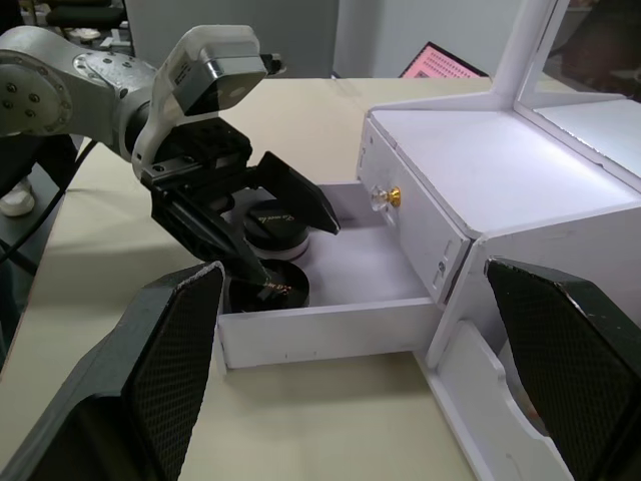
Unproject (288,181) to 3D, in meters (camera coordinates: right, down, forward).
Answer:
(-0.024, -0.038, 0.274)

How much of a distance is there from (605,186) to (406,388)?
6.83 inches

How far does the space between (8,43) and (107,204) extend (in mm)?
165

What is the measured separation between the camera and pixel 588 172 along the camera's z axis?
0.248 metres

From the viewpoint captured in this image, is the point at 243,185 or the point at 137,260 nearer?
the point at 243,185

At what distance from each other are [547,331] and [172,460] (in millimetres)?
75

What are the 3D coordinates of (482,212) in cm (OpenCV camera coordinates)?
(8.2, -1.3, 20.4)

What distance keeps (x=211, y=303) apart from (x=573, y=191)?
0.729 feet

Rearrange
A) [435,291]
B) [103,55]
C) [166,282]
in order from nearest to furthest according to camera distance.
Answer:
[166,282] → [435,291] → [103,55]

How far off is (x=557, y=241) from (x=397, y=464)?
149 mm

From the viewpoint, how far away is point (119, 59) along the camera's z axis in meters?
0.265

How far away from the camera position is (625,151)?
0.257 m

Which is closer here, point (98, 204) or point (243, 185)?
point (243, 185)

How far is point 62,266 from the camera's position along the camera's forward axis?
1.020 ft

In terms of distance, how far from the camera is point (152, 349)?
61 mm

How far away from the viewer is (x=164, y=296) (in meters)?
0.071

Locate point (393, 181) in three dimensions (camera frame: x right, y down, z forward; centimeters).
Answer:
(4.7, -3.7, 26.8)

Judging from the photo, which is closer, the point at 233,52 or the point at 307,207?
the point at 233,52

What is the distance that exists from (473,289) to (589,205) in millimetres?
81

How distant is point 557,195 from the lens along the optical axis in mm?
223

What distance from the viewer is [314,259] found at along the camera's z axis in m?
0.322

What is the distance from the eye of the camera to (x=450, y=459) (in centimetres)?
22.3

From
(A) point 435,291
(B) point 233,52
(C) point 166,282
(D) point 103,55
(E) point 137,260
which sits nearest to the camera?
(C) point 166,282
